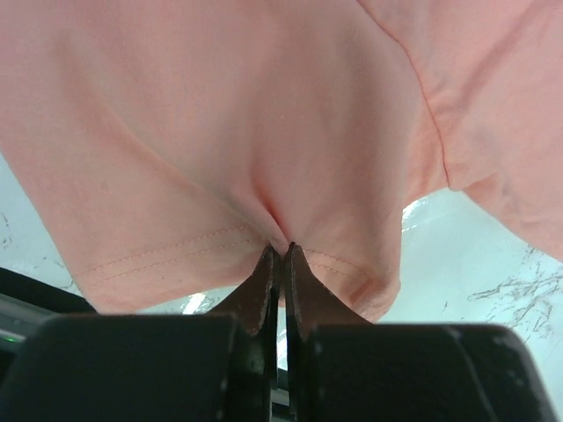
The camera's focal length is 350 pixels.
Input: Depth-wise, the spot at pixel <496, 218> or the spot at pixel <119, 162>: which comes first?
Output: the spot at pixel <119, 162>
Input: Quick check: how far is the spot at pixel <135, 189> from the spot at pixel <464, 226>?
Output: 14.7 cm
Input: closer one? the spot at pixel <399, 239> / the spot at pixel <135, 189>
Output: the spot at pixel <135, 189>
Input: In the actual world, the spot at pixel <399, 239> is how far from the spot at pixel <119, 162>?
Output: 11.9 cm
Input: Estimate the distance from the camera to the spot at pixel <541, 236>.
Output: 17.2 cm
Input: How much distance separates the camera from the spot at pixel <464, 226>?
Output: 16.4 cm
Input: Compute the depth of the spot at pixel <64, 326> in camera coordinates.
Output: 3.3 cm
